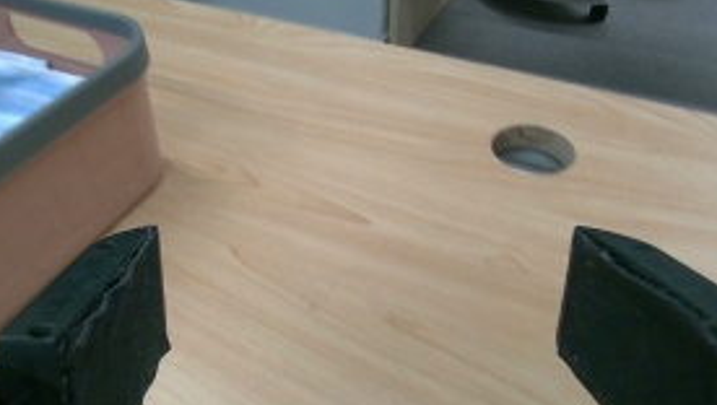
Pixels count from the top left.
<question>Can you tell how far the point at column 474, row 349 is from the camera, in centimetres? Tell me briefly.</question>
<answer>The camera sees the point at column 474, row 349 at a depth of 25.0 cm.</answer>
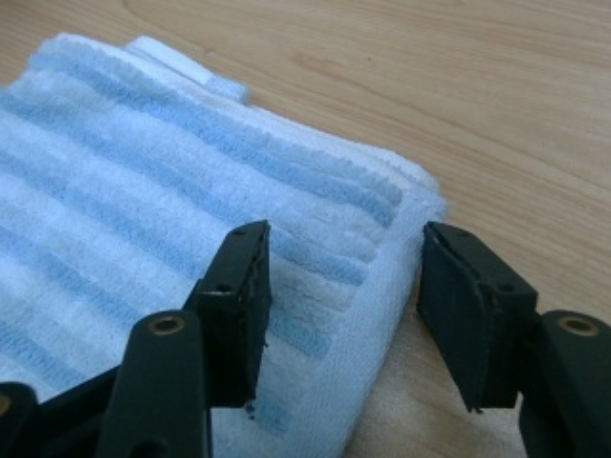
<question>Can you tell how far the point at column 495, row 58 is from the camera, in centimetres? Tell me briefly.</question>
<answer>The camera sees the point at column 495, row 58 at a depth of 15.3 cm.</answer>
